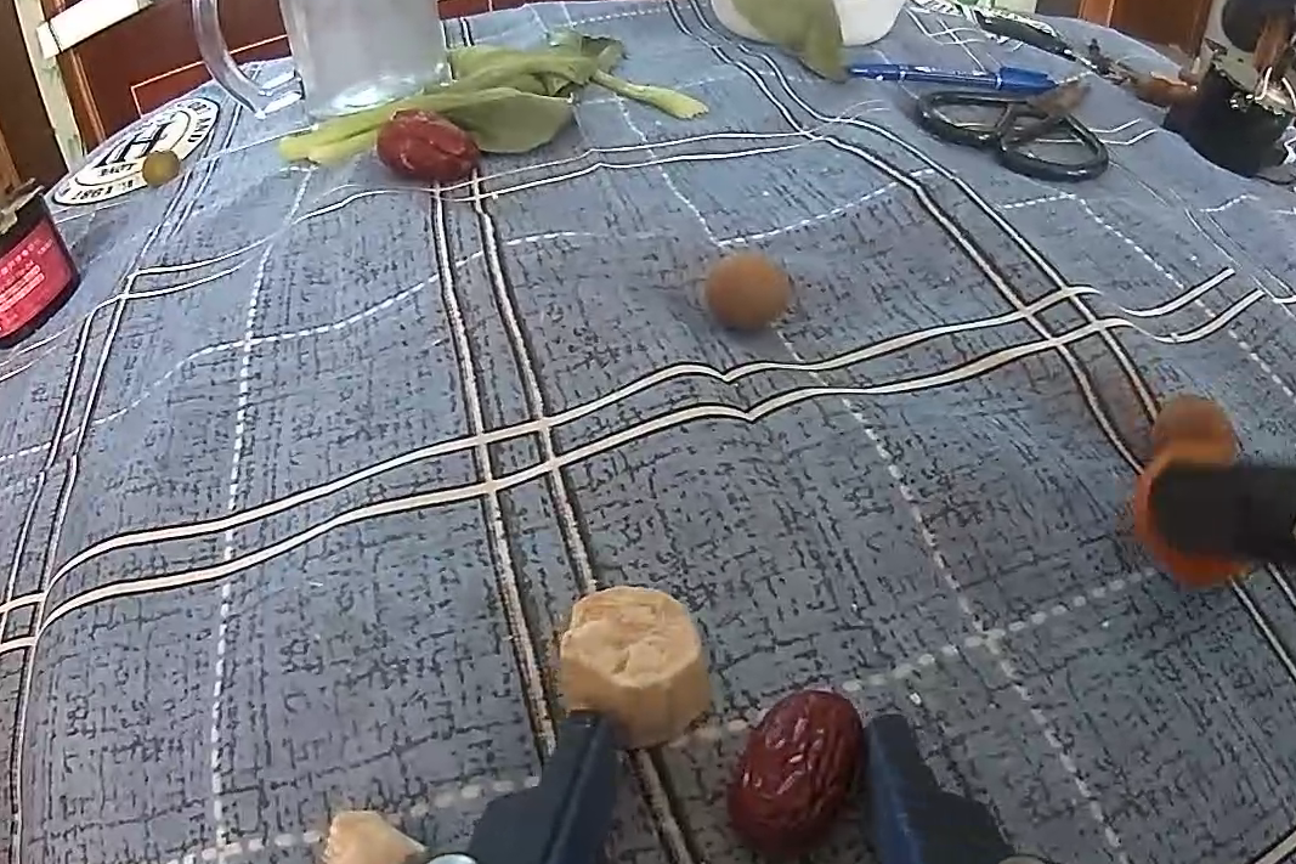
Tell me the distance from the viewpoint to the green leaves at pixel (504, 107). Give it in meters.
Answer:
About 0.264 m
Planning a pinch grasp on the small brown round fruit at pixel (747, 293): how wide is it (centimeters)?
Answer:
About 2.4 cm
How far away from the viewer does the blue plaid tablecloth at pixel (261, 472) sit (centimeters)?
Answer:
About 16.2 cm
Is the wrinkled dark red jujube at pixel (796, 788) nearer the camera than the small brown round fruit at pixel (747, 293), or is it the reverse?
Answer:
The wrinkled dark red jujube
